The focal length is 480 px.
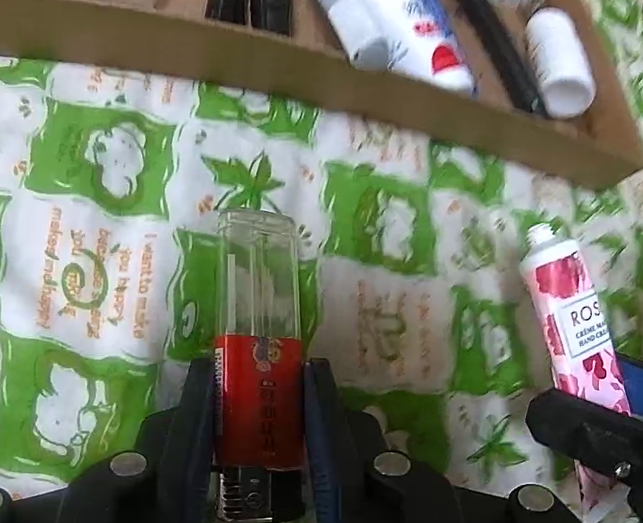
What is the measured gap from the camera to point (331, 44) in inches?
7.09

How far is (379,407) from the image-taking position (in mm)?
141

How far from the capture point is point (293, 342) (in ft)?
0.38

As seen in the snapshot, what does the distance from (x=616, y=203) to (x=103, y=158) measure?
0.25m

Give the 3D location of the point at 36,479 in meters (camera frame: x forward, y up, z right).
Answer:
(0.093, -0.054, -0.068)

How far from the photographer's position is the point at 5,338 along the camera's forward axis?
100 mm

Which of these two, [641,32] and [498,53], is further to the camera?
[641,32]

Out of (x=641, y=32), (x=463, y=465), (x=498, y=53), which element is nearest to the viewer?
(x=463, y=465)

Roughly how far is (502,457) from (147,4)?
21.1 centimetres

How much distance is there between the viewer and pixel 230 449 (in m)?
0.10

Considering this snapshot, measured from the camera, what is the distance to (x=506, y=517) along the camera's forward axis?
2.76 inches

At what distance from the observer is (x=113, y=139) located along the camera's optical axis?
13.1cm

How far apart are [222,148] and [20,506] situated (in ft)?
0.38

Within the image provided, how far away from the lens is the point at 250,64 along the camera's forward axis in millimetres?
142

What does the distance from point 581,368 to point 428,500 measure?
0.311 ft

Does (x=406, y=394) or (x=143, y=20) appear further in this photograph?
(x=406, y=394)

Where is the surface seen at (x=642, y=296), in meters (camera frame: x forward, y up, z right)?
(0.208, -0.018, 0.168)

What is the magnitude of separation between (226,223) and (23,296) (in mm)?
57

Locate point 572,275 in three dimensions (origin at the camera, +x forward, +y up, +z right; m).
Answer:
(0.146, -0.005, 0.085)

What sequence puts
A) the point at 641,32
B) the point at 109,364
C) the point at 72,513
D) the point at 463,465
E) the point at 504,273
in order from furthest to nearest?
the point at 641,32
the point at 504,273
the point at 463,465
the point at 109,364
the point at 72,513

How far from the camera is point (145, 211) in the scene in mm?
128

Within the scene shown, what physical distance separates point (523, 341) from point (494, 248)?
0.04 meters

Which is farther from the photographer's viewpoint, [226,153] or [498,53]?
[498,53]
